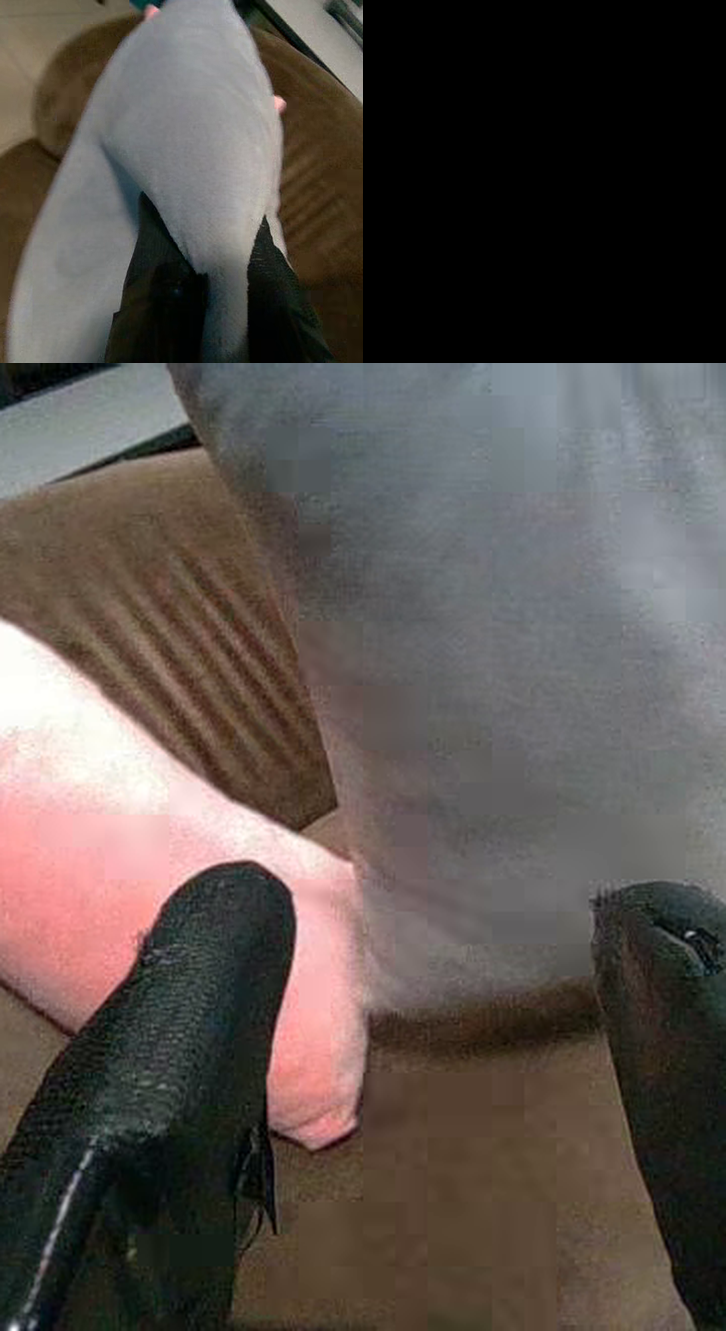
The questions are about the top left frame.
Query: how far between the spot at pixel column 157, row 181 and the grey pillow located at column 178, row 167
Result: 0.6 cm.
Query: how much further back is the spot at pixel column 356, row 189 compared to the grey pillow located at column 178, row 167
Options: 28.1 cm | 48.6 cm | 16.2 cm
Result: 48.6 cm
Query: distance camera the spot at pixel column 168, row 230
Options: 3.2 cm | 9.2 cm | 4.6 cm | 6.5 cm
Result: 6.5 cm
Query: Depth reading at the spot at pixel column 229, row 262?
Options: 6.0 cm | 3.0 cm
Result: 6.0 cm
Query: Tell me the distance from the viewpoint to the spot at pixel column 157, row 181.
Options: 15.3 cm | 7.0 cm
Result: 7.0 cm
Query: How long would a straight line from the spot at pixel column 168, row 230 to the spot at pixel column 356, row 189 be?
Options: 170.9 cm | 119.3 cm | 58.2 cm | 83.3 cm
Result: 58.2 cm
Query: What's the depth to the spot at pixel column 216, row 147?
Options: 3.1 cm | 14.7 cm | 6.7 cm
Result: 6.7 cm
Query: Determine the distance from the spot at pixel column 192, row 96 to the spot at pixel column 214, row 113.
Result: 0.9 cm.
